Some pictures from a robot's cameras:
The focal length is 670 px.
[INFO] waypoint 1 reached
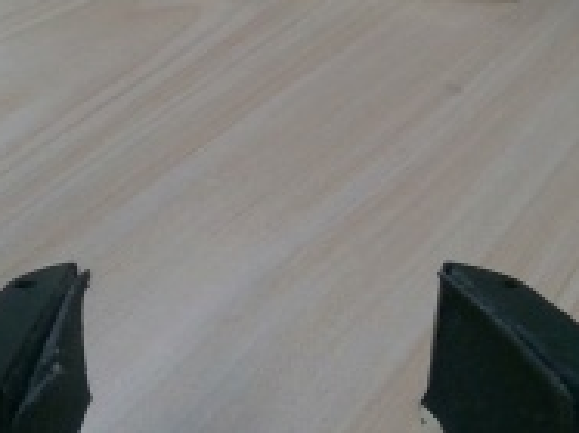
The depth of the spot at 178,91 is 21.5 cm.
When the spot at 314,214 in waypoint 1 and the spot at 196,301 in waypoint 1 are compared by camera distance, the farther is the spot at 314,214 in waypoint 1.
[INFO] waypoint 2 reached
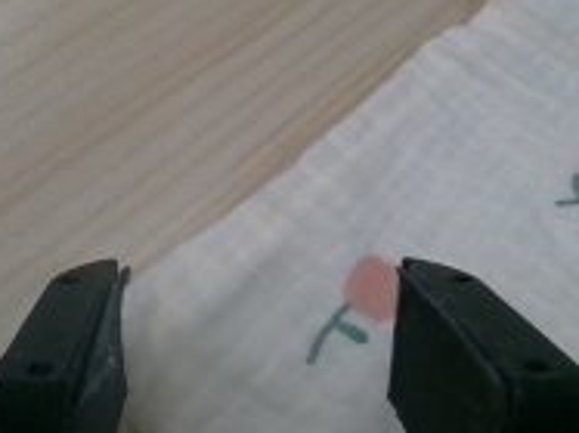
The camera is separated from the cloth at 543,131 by 18.2 cm.
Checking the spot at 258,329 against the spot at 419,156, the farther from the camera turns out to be the spot at 419,156.
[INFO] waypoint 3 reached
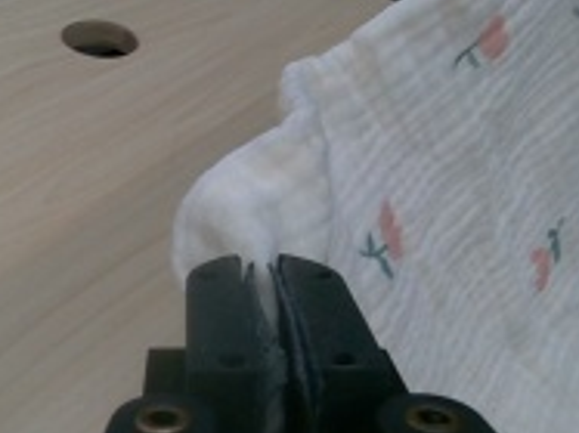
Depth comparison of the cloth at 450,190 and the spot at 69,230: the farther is the spot at 69,230.
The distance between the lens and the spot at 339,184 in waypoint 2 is 15.8 cm.
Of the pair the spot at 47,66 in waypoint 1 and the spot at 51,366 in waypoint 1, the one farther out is the spot at 47,66 in waypoint 1.
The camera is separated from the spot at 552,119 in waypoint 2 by 18.5 cm.
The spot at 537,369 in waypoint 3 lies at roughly 27.1 cm from the camera.
